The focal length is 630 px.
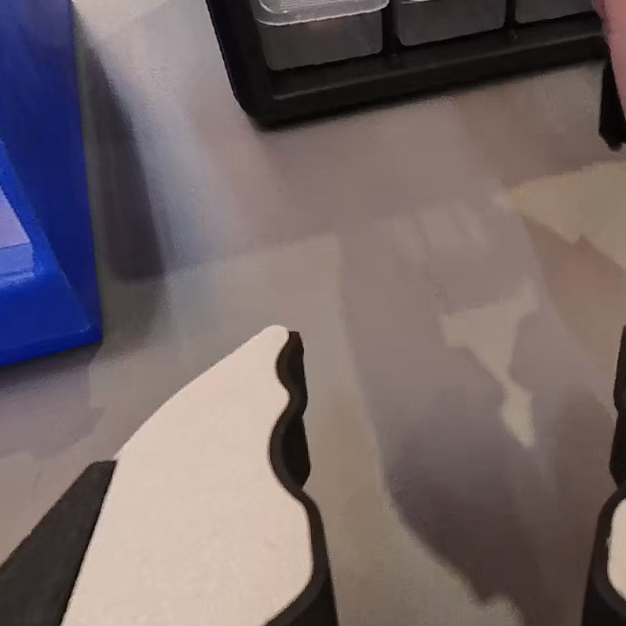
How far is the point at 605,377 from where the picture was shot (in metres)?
0.197

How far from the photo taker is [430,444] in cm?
19.4

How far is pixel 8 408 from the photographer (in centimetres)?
23.2

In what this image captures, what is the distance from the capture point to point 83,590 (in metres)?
0.077

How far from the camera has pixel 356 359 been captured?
8.68 inches

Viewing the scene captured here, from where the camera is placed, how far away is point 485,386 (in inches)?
8.01
